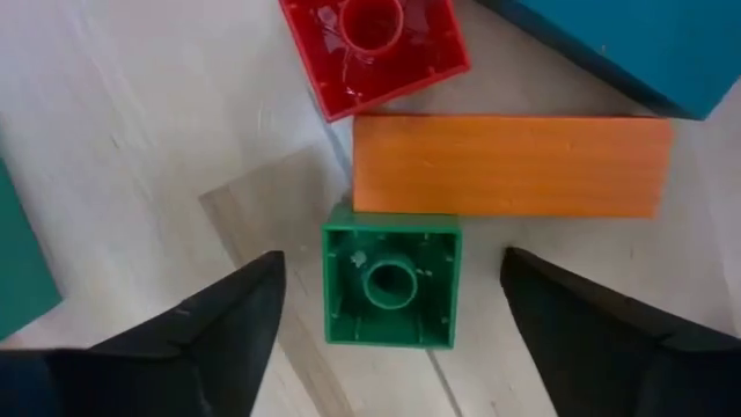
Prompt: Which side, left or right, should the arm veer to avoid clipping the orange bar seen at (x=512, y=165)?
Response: Left.

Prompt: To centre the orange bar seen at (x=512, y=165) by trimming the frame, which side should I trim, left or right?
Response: Left.

